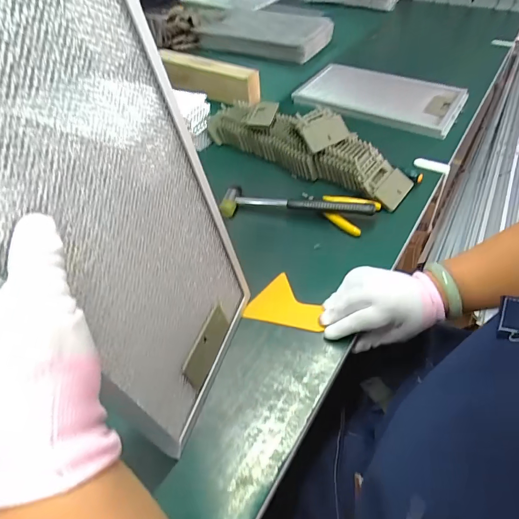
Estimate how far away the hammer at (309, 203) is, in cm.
57.0
